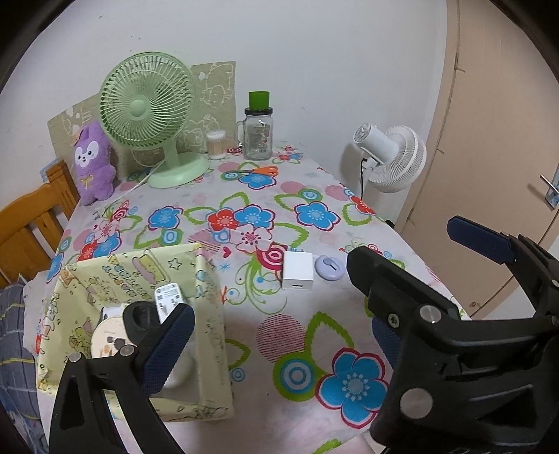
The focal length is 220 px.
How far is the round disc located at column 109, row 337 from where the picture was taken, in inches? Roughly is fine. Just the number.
6
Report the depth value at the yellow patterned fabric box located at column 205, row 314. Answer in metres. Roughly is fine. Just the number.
0.15
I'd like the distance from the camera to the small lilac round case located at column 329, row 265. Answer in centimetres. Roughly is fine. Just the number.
30
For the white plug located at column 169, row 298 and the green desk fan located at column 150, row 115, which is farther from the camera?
green desk fan
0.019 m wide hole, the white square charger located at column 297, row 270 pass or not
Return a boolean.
False
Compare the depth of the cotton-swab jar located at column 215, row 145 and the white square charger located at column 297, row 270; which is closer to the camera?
white square charger
